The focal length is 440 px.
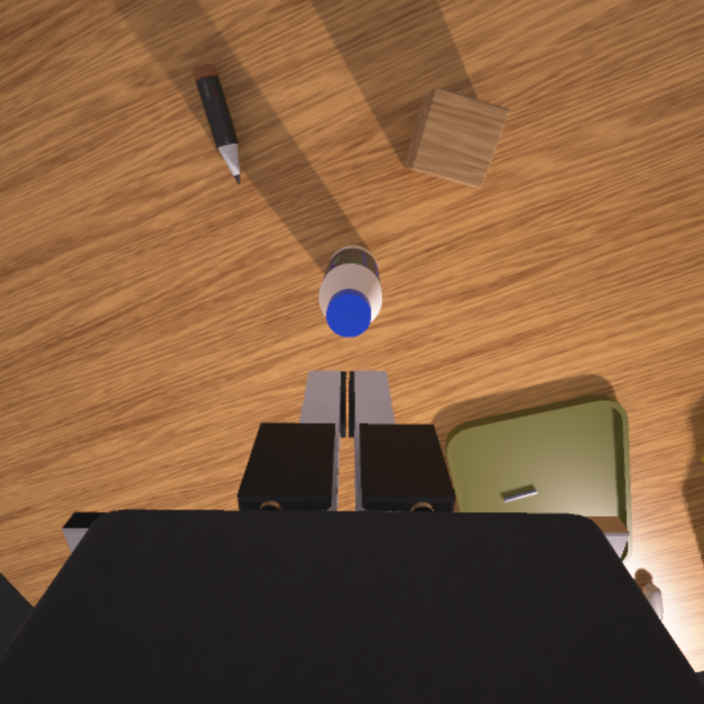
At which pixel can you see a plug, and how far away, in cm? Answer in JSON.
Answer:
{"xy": [654, 598], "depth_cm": 54.1}

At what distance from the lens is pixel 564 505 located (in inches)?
19.97

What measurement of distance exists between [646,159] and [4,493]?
2.472 feet

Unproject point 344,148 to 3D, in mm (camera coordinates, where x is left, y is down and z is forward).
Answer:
(7, -170, 367)

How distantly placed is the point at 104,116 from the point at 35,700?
419 millimetres

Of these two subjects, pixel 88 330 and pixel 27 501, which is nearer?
pixel 88 330

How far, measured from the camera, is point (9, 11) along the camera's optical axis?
1.096 ft

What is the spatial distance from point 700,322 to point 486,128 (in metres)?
0.29

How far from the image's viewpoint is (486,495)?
505 mm

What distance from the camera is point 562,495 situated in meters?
0.50

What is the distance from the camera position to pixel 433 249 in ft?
1.31

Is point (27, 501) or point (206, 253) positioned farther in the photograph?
point (27, 501)

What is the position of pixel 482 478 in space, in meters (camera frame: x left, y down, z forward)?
(-0.146, 0.142, 0.495)

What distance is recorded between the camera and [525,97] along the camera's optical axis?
350 millimetres

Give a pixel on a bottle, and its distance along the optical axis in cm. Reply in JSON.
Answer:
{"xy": [350, 290], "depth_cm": 29.0}

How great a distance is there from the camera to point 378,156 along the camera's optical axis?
14.52 inches

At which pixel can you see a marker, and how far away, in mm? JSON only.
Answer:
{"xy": [218, 115], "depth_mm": 343}

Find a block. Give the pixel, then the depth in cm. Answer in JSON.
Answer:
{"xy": [455, 137], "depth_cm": 30.3}

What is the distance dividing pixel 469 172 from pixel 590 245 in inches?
6.19

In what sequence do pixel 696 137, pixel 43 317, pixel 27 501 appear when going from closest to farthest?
1. pixel 696 137
2. pixel 43 317
3. pixel 27 501

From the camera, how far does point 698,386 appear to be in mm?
447

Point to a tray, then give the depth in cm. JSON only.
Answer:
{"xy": [546, 461], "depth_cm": 48.4}
